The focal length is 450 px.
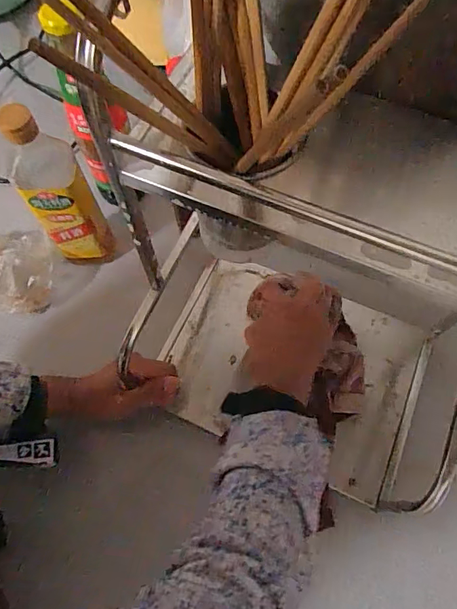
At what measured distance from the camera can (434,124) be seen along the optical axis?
27.4cm

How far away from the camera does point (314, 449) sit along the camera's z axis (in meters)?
0.369

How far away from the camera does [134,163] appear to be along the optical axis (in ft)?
0.862

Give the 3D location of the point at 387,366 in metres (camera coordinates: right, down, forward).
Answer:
(0.188, 0.073, 0.527)

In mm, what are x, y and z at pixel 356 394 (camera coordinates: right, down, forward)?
(143, 100, 499)

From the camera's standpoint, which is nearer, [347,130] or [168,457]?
[347,130]

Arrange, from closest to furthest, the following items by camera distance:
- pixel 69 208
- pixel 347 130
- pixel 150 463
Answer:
pixel 347 130
pixel 69 208
pixel 150 463

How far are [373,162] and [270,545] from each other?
27.1cm

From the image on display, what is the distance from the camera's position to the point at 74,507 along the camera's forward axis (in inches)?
19.74

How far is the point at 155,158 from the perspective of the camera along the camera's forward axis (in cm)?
23.5

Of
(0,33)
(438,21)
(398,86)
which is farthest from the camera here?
(0,33)

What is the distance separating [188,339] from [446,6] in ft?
1.353

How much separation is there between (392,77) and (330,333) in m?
0.299

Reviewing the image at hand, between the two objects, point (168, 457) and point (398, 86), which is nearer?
point (398, 86)

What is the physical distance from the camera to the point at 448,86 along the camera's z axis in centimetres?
25.3

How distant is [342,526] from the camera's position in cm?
49.0

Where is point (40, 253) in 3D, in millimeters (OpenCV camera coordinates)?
(-236, -65, 561)

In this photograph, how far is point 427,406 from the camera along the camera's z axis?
0.501m

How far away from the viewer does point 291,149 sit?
263 mm

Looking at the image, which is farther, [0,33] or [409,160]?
[0,33]

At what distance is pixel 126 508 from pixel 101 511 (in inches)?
1.07

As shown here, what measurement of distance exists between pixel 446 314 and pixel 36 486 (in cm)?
50.3
